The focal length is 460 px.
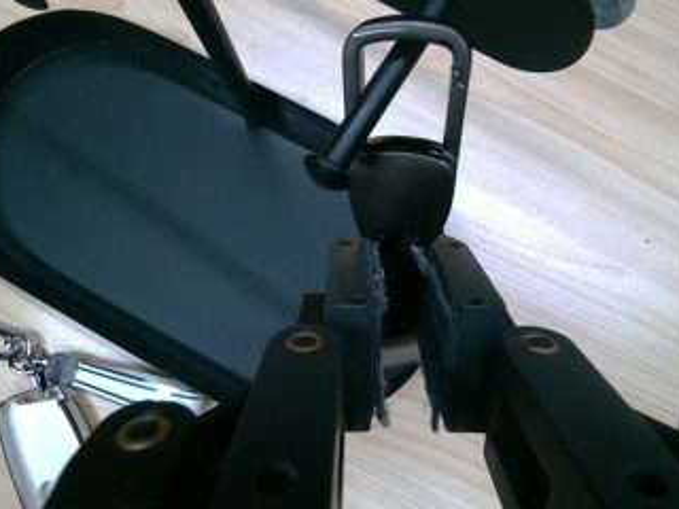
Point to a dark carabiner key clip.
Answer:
[402, 138]

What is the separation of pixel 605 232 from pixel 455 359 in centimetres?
23.2

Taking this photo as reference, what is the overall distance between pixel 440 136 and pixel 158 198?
0.170 meters

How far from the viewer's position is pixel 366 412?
78mm

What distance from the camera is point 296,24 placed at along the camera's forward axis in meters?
0.286

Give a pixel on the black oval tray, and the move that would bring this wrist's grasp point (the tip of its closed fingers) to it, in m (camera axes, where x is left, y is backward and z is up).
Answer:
(68,172), offset (0.172, -0.164, 0.055)

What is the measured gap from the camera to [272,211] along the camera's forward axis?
0.879ft

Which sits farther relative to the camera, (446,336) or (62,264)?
(62,264)

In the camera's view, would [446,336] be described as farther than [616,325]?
No

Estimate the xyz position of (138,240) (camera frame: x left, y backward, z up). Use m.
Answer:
(0.115, -0.270, 0.008)

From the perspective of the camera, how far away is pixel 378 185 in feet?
0.320

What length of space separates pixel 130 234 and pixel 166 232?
0.069 feet

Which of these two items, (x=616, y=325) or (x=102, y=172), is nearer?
(x=616, y=325)

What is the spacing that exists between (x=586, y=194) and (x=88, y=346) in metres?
0.301

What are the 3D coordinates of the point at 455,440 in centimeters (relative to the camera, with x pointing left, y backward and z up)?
(-6.4, -25.1, -10.2)

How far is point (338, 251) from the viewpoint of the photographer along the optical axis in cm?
9.8

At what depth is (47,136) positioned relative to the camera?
0.917 ft

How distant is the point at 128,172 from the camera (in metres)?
0.275

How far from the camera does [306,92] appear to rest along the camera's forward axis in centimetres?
28.0
